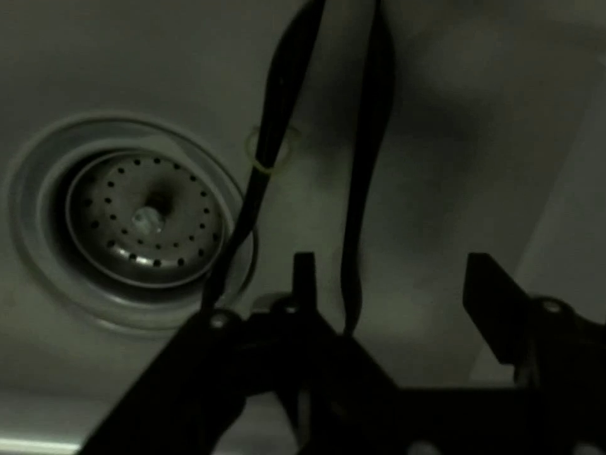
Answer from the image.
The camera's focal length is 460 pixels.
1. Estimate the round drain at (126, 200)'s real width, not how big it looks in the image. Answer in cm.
Approximately 9.7 centimetres.
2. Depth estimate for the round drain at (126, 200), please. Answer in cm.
Approximately 21.6 centimetres.
